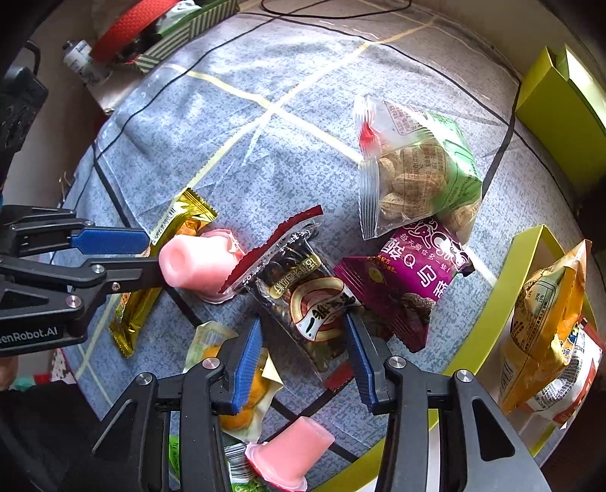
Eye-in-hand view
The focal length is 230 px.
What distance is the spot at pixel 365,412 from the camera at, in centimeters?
about 11.8 centimeters
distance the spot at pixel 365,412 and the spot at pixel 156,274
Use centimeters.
about 15.1 centimeters
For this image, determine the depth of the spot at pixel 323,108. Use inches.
about 6.1 inches
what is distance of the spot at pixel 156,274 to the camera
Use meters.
about 0.115 meters
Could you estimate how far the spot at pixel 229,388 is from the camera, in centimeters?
about 6.6 centimeters
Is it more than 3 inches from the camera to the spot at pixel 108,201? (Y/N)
Y
